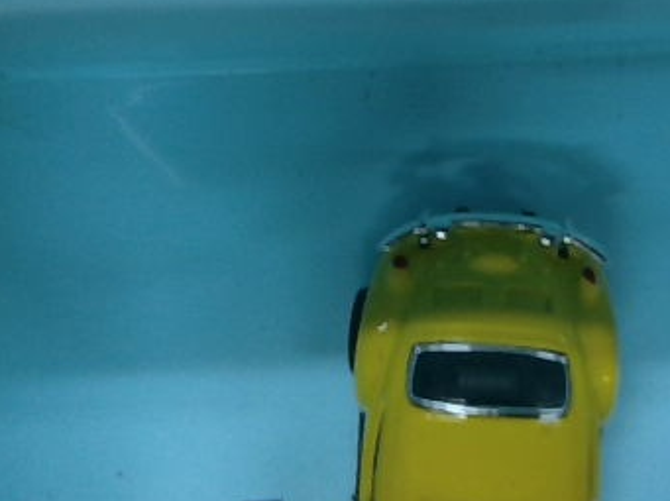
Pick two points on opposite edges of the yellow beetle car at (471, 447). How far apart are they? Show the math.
True size ≈ 3.6 cm
Endpoints: (361, 444), (598, 451)
Apparent size = √((598 − 361)² + (451 − 444)²) = 237 px
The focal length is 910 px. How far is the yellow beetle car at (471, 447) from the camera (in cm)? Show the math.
Depth = focal length × true size / apparent size = 910 × 3.6 / 237 = 13.8 cm
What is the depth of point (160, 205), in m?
0.177
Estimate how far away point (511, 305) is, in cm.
14.5
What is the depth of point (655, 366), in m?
0.177
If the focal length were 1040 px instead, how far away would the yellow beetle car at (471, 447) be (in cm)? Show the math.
Depth = focal length × true size / apparent size = 1040 × 3.6 / 237 = 15.8 cm
